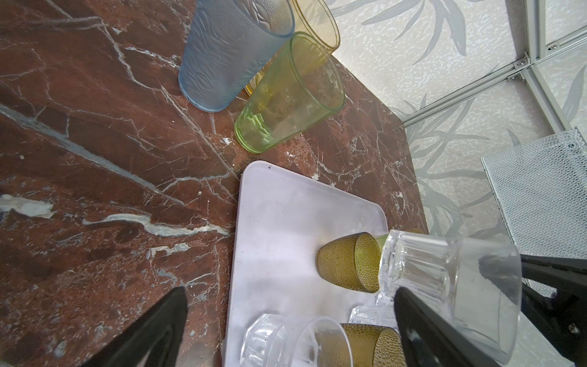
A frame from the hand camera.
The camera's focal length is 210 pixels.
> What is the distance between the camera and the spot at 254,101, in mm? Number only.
240
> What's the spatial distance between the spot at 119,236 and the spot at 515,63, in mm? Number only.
1052
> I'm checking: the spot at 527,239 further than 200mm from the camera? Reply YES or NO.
YES
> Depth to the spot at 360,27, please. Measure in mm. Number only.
548
